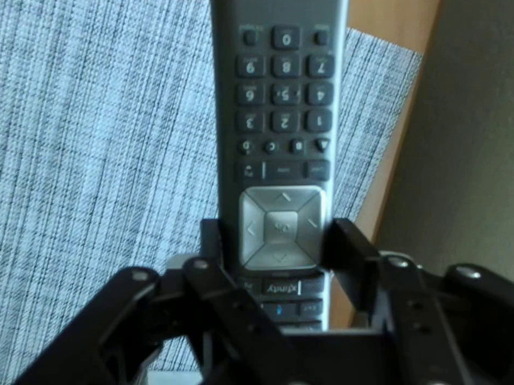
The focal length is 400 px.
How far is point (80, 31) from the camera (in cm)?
26.9
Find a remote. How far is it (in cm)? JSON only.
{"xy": [278, 31], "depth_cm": 14.1}
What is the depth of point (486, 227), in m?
0.33
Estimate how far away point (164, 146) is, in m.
0.29
